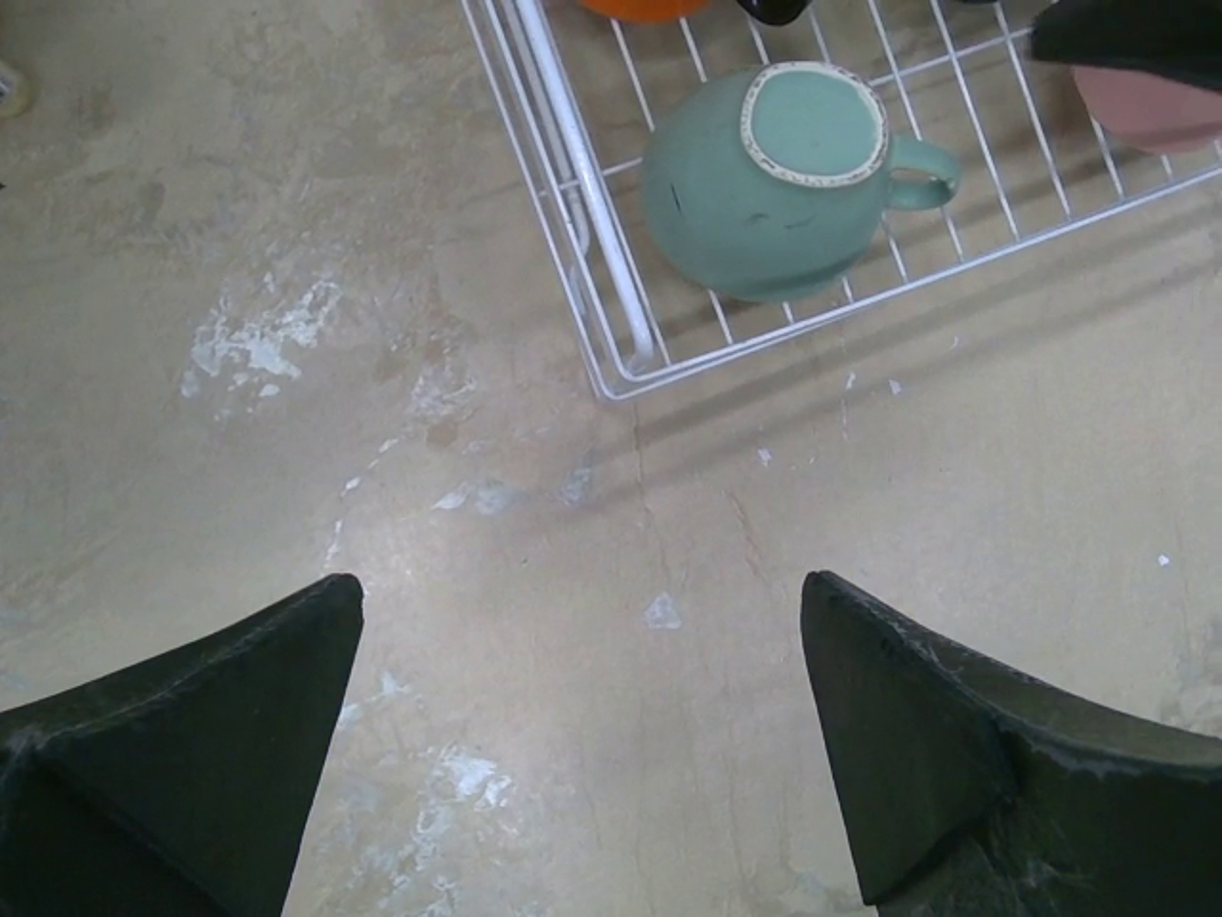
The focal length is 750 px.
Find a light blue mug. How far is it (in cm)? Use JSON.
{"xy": [770, 182], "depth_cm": 23.4}
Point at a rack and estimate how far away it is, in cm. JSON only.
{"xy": [1066, 182], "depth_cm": 36.0}
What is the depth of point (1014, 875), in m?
0.070
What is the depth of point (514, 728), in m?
0.328
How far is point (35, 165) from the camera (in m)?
0.306
